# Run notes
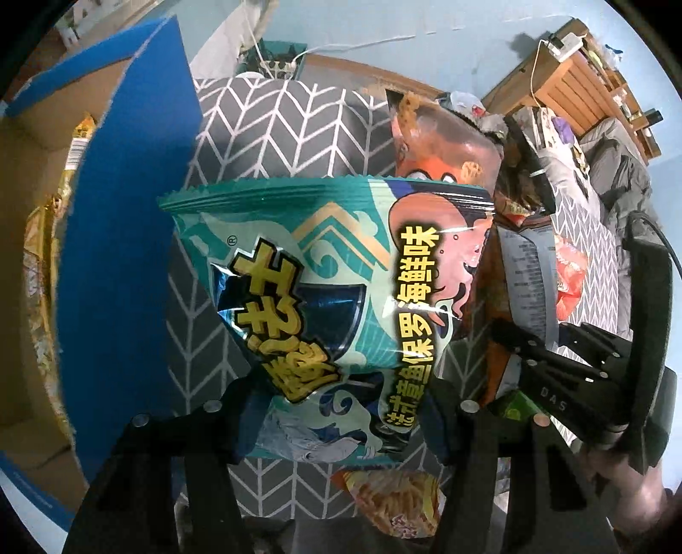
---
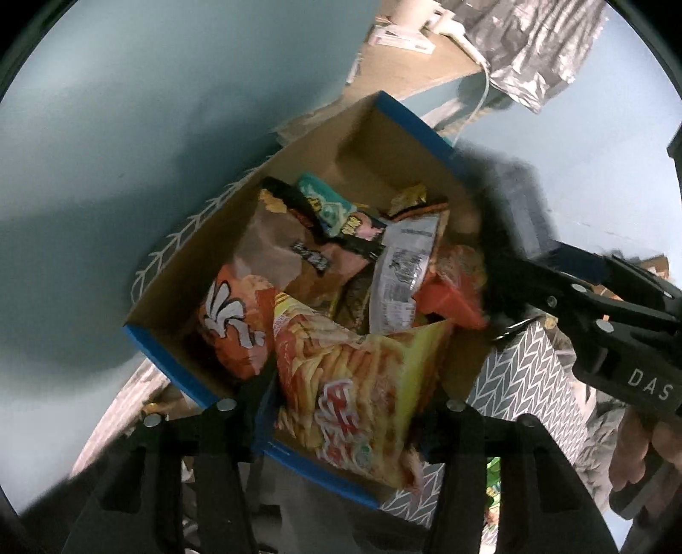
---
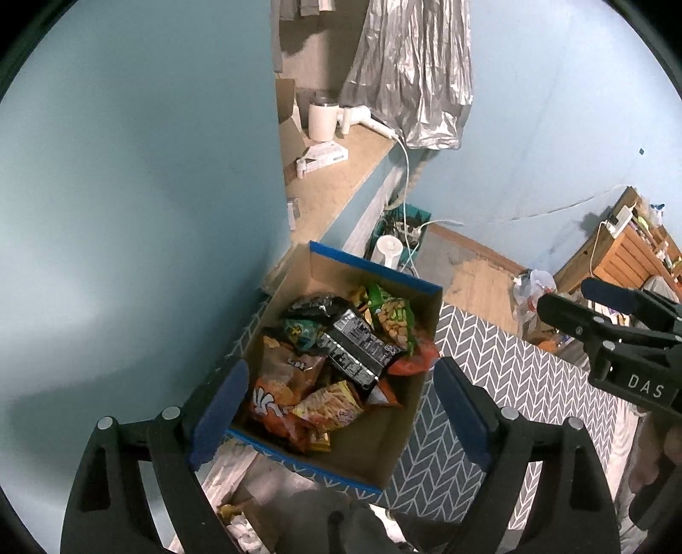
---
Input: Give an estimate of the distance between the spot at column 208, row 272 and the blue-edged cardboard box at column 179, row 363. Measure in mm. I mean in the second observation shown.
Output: 76 mm.
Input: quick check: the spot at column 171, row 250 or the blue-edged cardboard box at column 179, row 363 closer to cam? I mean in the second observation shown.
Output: The blue-edged cardboard box at column 179, row 363.
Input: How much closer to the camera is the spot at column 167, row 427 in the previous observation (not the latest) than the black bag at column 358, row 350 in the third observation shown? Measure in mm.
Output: 243 mm.
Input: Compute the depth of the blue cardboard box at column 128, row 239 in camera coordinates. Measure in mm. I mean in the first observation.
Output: 94 mm.
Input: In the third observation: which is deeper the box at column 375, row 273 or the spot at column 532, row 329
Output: The spot at column 532, row 329.
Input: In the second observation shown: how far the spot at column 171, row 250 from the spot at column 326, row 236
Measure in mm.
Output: 177 mm.
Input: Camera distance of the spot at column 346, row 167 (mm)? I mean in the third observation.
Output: 642 mm.
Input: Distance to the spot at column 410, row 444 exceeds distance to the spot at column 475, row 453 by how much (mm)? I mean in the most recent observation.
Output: 277 mm.
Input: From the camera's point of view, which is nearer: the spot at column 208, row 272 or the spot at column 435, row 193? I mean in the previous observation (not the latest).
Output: The spot at column 208, row 272.
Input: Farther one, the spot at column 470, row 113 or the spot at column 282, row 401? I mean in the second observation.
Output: The spot at column 470, row 113.
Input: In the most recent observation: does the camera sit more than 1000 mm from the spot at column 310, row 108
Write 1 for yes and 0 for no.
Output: 0
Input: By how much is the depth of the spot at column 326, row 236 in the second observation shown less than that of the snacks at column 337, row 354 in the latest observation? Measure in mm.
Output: 161 mm.
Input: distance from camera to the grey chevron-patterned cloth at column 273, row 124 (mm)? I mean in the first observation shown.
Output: 177 mm.
